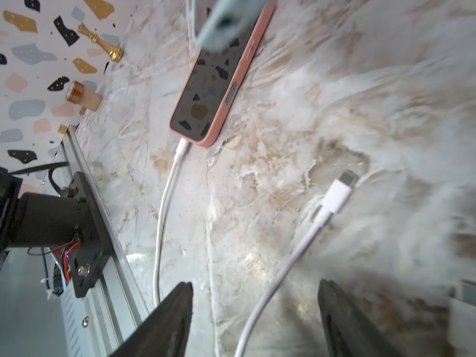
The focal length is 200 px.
I need to point straight at the pink-cased phone at (214, 83). How much left/right, how much up/down (centimeters)? Format: JSON Use signs: + is right and down. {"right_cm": -4.3, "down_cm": -7.7}
Depth to the pink-cased phone at (214, 83), please. Answer in centimeters. Format: JSON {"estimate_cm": 19.0}
